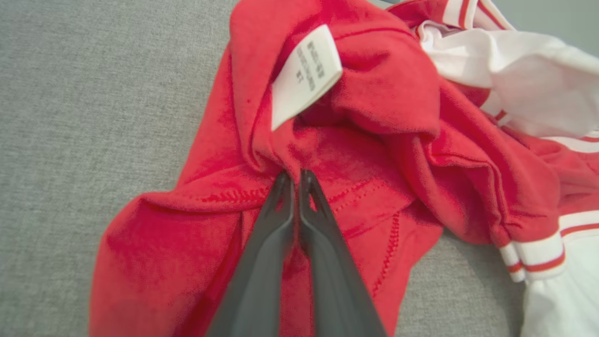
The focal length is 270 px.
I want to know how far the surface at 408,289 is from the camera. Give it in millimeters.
120 mm.
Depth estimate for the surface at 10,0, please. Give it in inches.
5.0 in.
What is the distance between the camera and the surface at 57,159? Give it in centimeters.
10.1 cm.
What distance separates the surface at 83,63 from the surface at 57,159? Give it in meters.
0.053 m.
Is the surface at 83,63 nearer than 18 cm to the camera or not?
Yes.
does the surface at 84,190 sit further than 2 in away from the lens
Yes.
